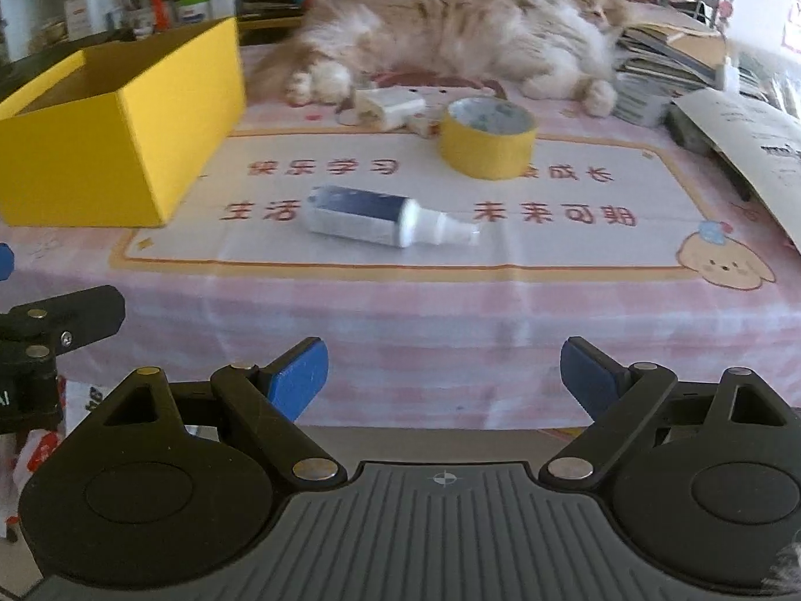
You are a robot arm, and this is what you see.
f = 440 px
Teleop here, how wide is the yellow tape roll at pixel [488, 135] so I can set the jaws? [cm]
Best guess: 8.1 cm.
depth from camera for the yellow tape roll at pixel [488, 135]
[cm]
It's about 34.2 cm away.
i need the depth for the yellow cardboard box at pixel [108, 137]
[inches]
It's about 9.3 in away.
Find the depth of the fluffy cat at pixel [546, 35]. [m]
Maybe 0.529 m.
